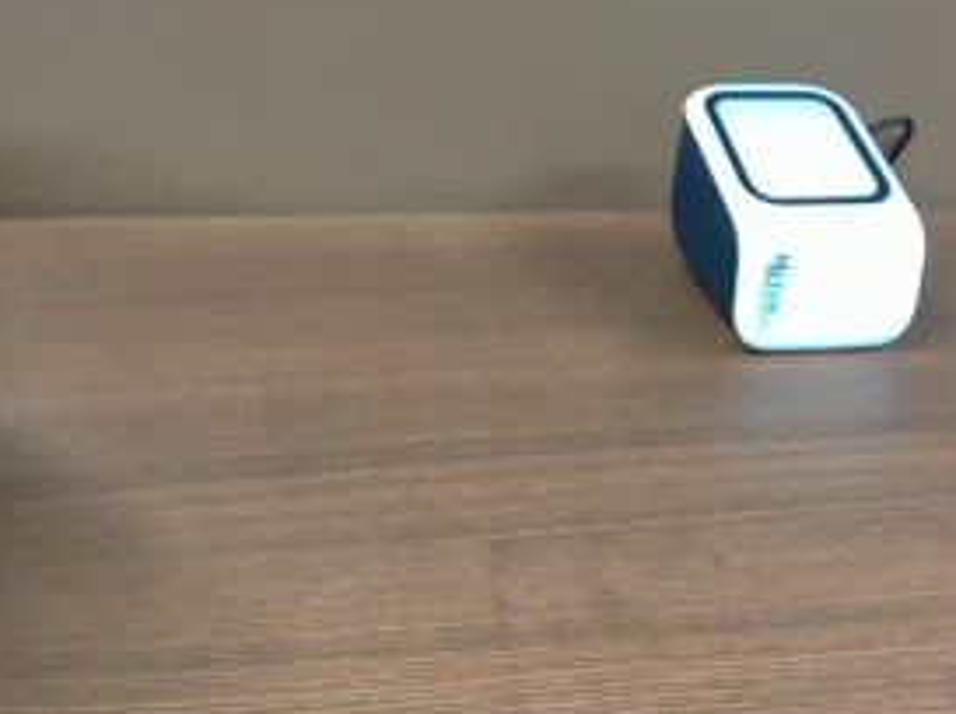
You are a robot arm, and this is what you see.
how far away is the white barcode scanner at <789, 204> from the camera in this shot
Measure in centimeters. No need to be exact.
~50 cm

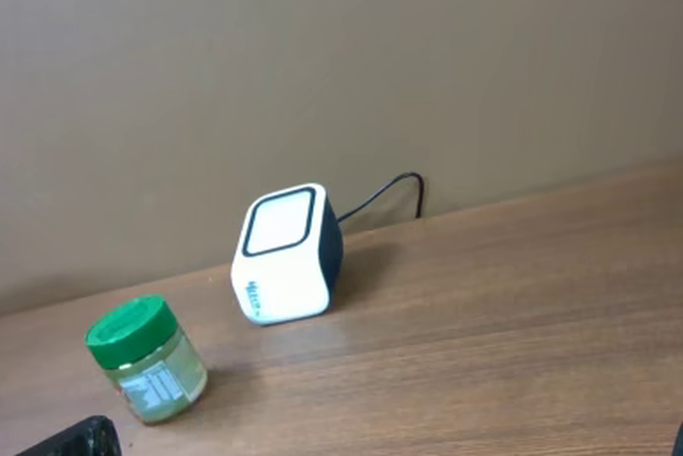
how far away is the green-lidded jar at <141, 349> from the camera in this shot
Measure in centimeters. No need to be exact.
~43 cm

